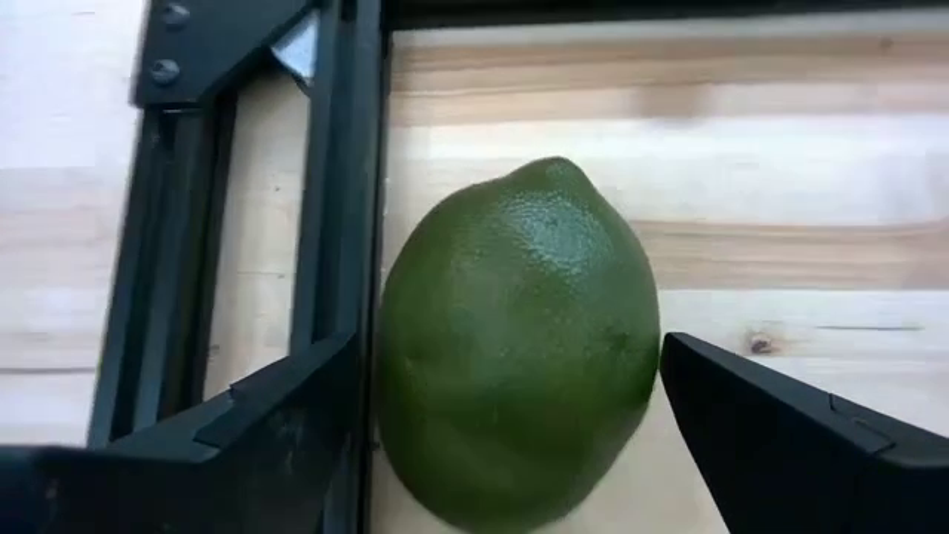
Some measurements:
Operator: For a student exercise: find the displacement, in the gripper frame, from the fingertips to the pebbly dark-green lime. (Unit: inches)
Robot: left 0.1 inches; up 0.4 inches; back 0.4 inches
